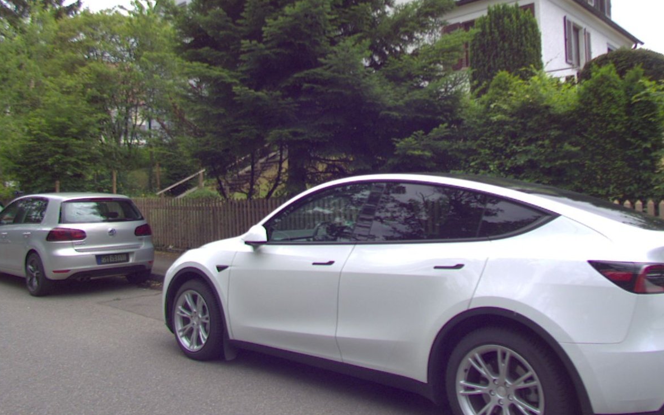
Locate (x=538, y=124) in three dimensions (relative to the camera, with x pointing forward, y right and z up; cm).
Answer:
(812, 304, 120)

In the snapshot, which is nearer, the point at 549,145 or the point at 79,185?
the point at 549,145

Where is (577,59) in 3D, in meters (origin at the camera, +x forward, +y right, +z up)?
(18.69, 8.39, 4.92)

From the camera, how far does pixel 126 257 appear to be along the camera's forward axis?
8503mm

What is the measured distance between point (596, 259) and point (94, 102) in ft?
64.8

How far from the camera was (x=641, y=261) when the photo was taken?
2.81 metres

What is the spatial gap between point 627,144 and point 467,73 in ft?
8.24

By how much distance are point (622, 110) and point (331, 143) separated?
13.8 feet

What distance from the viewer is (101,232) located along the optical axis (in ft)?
27.3

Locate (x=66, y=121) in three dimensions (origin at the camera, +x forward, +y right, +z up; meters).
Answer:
(16.88, -7.95, 2.52)

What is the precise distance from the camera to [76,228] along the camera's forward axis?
8123mm

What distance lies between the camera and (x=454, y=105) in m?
9.08

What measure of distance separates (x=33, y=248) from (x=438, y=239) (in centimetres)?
665

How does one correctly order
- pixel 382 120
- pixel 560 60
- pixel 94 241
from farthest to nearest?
1. pixel 560 60
2. pixel 382 120
3. pixel 94 241

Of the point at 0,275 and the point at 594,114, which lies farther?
the point at 0,275

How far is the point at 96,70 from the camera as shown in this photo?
60.4ft

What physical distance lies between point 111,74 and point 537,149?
14.8 meters

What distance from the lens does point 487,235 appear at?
11.4 feet

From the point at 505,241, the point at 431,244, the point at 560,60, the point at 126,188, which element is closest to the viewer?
the point at 505,241

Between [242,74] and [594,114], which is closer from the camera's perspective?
[594,114]

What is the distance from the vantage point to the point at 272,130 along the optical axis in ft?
29.7

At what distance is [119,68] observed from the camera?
21.1 m

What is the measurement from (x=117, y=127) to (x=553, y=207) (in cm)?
1913
